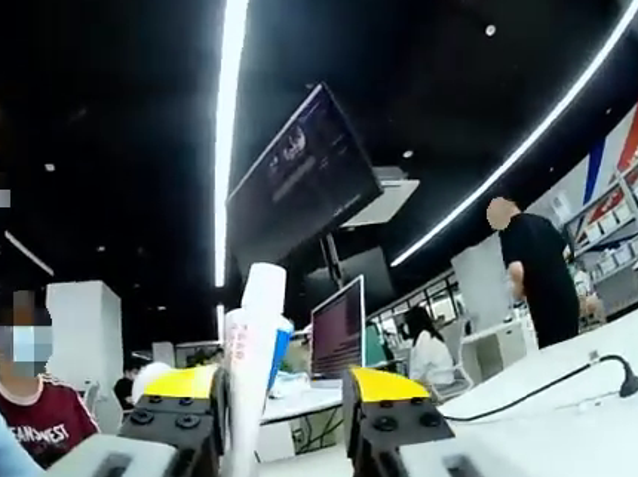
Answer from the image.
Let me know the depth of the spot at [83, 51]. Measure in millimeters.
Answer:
1478 mm
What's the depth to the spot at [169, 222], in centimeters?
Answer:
356.4 cm
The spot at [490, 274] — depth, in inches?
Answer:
208.8 in
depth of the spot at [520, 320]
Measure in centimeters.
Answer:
270.3 cm
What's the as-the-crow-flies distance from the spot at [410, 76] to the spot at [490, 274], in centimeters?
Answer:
430.5 cm
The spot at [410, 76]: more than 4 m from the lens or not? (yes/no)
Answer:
no
